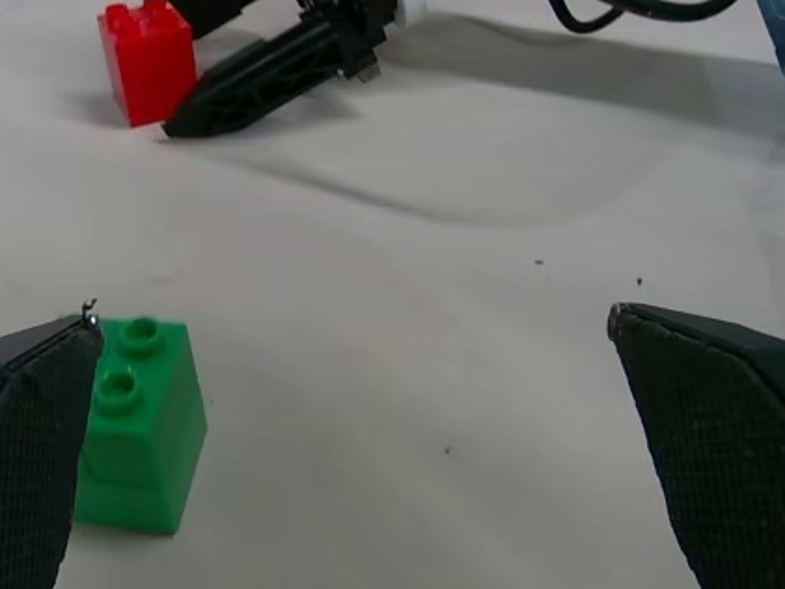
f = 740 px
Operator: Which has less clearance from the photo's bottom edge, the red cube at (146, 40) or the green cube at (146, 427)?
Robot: the green cube
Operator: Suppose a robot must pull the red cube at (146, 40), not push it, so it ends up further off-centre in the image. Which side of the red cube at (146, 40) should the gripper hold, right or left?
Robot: left
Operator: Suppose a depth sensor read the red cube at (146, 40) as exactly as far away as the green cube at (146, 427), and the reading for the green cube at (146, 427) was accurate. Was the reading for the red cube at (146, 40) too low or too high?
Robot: too low
